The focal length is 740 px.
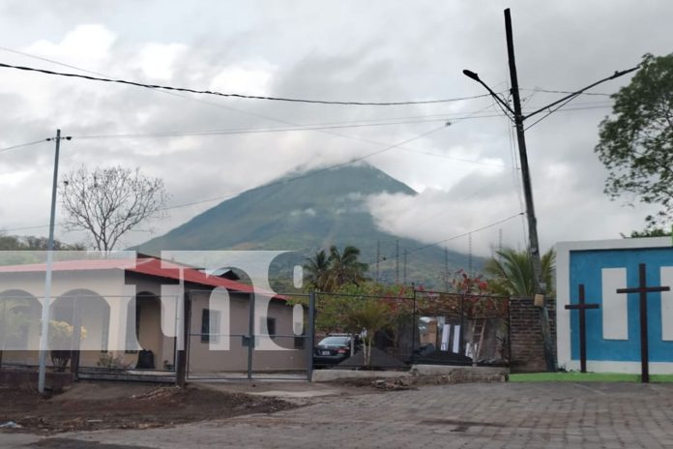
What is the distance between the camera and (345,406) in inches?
518

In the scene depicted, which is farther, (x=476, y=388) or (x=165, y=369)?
(x=165, y=369)

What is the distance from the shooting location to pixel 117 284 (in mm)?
22578

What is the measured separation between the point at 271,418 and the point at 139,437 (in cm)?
262

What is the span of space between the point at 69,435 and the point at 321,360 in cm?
1382

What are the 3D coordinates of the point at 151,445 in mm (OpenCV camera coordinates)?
(-2242, 2675, 8922)

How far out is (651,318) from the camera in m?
17.5

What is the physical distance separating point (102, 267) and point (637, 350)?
1538cm

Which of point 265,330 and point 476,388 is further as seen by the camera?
point 265,330

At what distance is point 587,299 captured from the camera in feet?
60.8

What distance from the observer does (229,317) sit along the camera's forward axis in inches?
1057

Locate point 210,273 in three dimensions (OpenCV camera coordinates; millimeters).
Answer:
(-5209, 2016, 30422)

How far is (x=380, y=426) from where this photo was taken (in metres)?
10.7

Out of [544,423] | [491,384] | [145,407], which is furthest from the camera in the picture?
[491,384]

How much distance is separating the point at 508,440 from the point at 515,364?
11.4 metres

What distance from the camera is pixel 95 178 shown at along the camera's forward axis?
129 ft

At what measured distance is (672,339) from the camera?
17203mm

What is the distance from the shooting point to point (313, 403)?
45.4 feet

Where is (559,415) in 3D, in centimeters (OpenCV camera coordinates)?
(357, 306, 1182)

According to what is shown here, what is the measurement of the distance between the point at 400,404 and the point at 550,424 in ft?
11.2

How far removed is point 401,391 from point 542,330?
494cm

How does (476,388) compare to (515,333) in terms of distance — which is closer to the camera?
(476,388)

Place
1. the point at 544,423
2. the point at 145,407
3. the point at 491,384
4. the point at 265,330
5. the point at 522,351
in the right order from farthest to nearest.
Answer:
the point at 265,330 > the point at 522,351 > the point at 491,384 > the point at 145,407 > the point at 544,423
